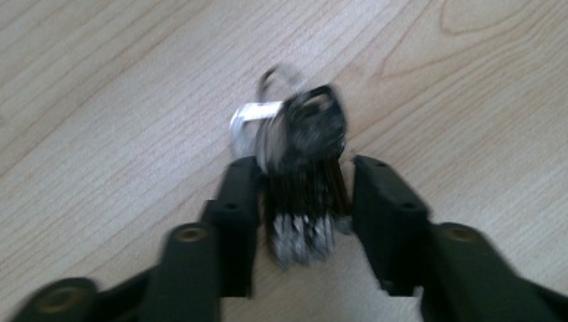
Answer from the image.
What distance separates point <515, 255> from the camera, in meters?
0.116 meters
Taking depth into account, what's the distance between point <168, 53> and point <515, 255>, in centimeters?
14.3 centimeters
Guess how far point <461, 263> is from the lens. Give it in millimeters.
61 millimeters
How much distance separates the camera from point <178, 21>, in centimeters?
11.0 centimeters
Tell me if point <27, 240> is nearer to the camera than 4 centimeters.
no
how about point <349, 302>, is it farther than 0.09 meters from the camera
yes
